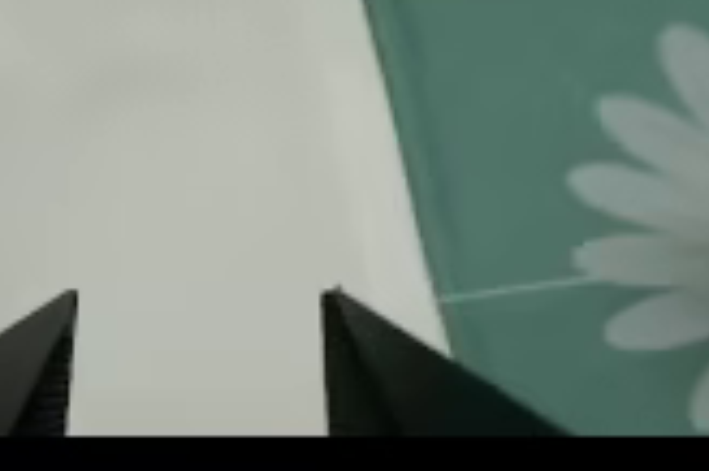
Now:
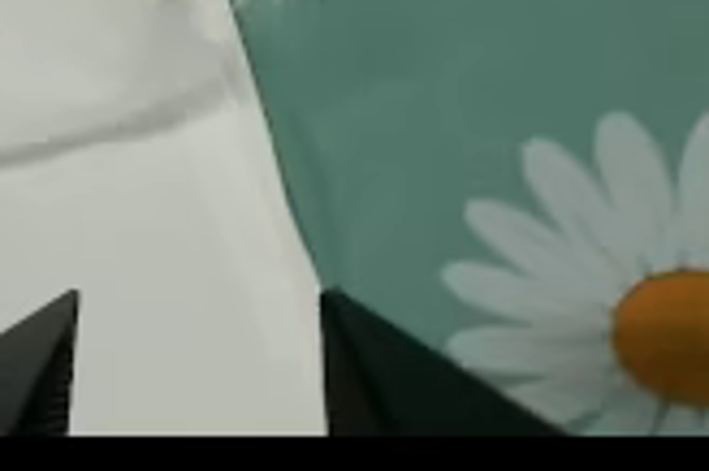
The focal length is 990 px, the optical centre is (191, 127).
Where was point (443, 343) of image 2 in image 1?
[559, 254]
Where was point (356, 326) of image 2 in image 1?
on the gripper
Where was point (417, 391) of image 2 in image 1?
on the gripper
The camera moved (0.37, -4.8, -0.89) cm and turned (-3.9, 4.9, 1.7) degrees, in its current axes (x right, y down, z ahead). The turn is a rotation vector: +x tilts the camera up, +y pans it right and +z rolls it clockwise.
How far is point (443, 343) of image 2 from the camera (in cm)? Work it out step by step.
Match in image 1: (559, 254)
Lens distortion: small
Corrected for the turn = (559, 254) rotated by (3.9, -4.9, -1.7) degrees = (466, 174)
Parallax in y = 174 - 343 = -169 px
Pixels from centre = 174 - 127 = 47 px
Depth = (focal length * move down - pixels from centre * move ahead) / parallax = (990 * (-4.8) - 47 * (-0.89)) / (-169) = (-4752 - (-41.83)) / (-169) = -4710.17 / (-169) = 27.9 cm
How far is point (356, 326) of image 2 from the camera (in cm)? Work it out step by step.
Match in image 1: it moves with the camera, so can't triangulate
Estimated depth: about 17.5 cm
